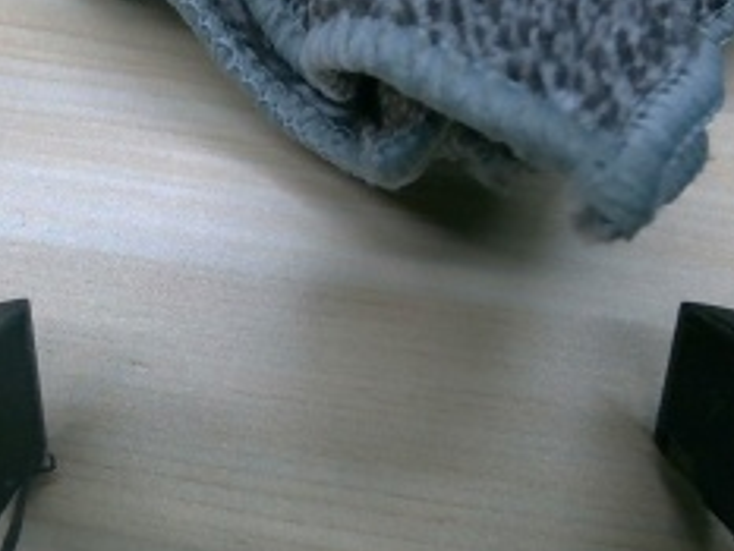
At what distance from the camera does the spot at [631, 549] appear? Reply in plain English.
98 mm, roughly.

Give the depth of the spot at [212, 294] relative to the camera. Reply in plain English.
It's roughly 109 mm from the lens.

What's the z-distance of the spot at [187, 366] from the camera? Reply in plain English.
About 103 mm.

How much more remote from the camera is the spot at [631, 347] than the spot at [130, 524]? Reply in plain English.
22 mm behind.

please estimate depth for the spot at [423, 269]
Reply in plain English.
It's roughly 115 mm from the lens.

